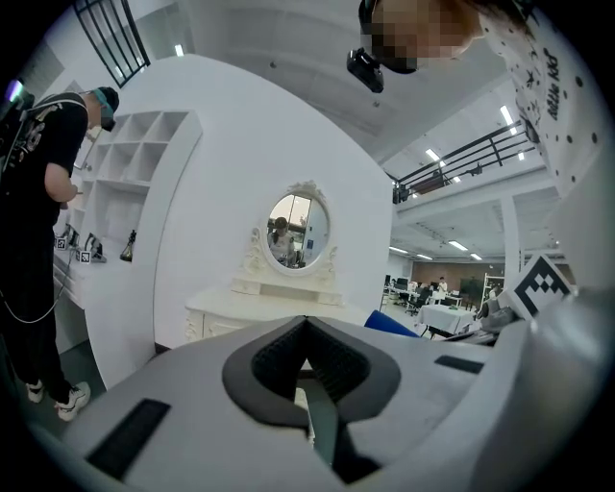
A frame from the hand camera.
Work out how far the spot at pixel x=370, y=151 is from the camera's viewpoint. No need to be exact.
In this image, the depth of the spot at pixel x=370, y=151 is roughly 3.8 meters.
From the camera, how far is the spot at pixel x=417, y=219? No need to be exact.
The spot at pixel x=417, y=219 lies at roughly 3.0 meters from the camera.
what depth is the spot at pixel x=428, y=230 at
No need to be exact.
Measured from the camera, the spot at pixel x=428, y=230 is 3.8 meters away.
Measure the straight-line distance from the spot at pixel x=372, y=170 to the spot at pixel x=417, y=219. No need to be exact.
The 3D distance between the spot at pixel x=372, y=170 and the spot at pixel x=417, y=219 comes to 2.7 meters.
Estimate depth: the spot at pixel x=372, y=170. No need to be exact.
From the viewpoint of this photo, the spot at pixel x=372, y=170 is 1.3 meters away.
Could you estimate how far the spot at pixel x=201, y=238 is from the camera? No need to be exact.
From where the picture was taken, the spot at pixel x=201, y=238 is about 0.9 meters away.
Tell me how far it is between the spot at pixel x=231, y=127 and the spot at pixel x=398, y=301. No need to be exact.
Straight-line distance, the spot at pixel x=231, y=127 to the spot at pixel x=398, y=301: 7.7 meters.
